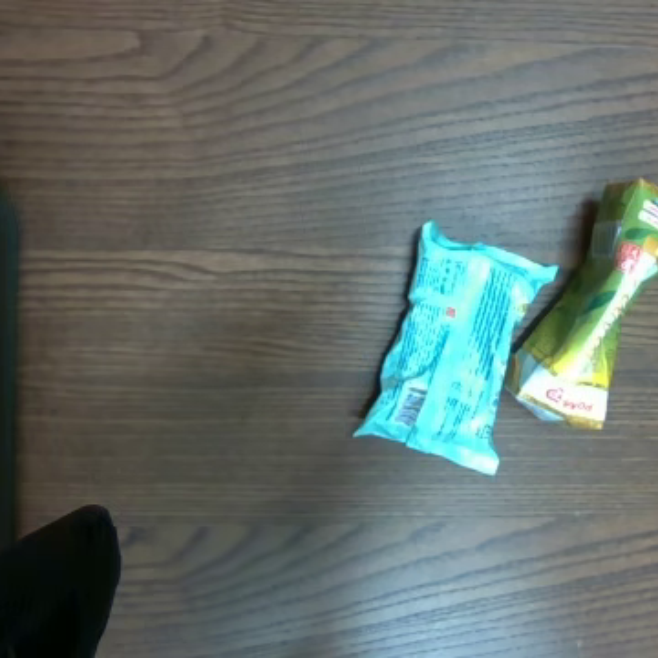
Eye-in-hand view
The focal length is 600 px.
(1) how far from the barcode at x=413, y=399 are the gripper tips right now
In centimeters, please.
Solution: 23.4 cm, roughly.
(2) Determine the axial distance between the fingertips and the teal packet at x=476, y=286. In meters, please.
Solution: 0.233 m or so.
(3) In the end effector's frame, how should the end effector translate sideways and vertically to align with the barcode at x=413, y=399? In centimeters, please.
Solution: To center the barcode at x=413, y=399 on the tool axis, the gripper moves 0.2 cm to the left and 10.7 cm down.
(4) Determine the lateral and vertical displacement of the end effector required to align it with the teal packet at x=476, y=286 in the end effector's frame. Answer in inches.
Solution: Move 1.3 in to the right and 1.9 in down.
